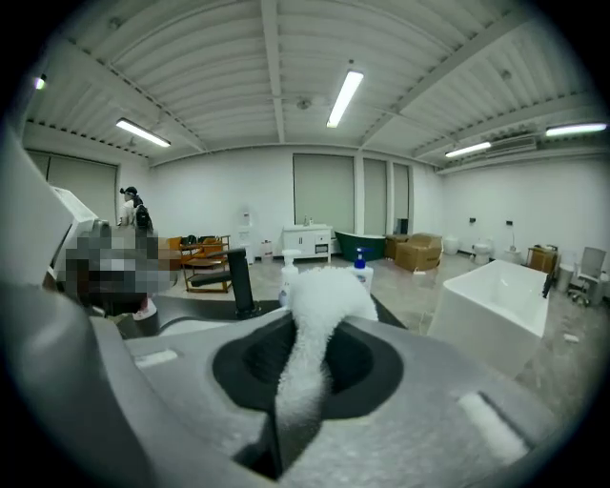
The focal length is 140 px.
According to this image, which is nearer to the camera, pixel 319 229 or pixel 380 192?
pixel 319 229

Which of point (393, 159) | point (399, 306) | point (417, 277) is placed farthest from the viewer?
point (393, 159)

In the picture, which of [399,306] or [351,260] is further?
[351,260]

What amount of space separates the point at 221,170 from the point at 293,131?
193.1cm

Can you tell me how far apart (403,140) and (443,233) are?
3.378 metres

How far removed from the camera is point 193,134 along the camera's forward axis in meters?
2.182

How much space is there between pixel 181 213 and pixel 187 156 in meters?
1.534

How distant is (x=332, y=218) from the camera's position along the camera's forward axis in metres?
3.654

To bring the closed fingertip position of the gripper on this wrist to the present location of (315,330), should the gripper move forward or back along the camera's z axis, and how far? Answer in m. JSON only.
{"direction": "back", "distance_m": 0.032}

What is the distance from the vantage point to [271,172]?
3182 millimetres

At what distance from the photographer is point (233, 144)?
9.068 feet

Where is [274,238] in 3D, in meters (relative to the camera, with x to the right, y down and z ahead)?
(-0.840, -0.036, 3.395)

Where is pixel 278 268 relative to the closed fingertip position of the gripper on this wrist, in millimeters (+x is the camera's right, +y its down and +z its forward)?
(-618, 523, 2801)

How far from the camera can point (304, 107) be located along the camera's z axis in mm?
1563

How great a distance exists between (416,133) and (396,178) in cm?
147.0

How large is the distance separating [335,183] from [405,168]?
2394 mm

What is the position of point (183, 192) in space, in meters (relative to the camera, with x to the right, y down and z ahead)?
(-3.259, -1.251, 2.960)

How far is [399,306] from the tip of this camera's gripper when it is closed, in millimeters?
1903

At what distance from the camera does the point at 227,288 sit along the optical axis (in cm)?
186.3

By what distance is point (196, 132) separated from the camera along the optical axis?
83.45 inches

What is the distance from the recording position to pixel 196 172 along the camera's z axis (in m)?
2.942

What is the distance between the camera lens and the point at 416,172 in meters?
3.574

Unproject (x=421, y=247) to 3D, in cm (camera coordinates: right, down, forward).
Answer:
(215.0, 13.6, 236.6)

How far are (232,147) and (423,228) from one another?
18.844ft

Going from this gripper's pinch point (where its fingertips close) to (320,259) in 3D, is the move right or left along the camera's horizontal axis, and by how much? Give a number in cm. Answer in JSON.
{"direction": "right", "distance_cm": 27.6}

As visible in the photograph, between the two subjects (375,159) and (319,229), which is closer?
(319,229)

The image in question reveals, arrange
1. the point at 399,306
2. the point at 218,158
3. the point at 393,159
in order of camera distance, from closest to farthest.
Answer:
the point at 399,306 < the point at 218,158 < the point at 393,159
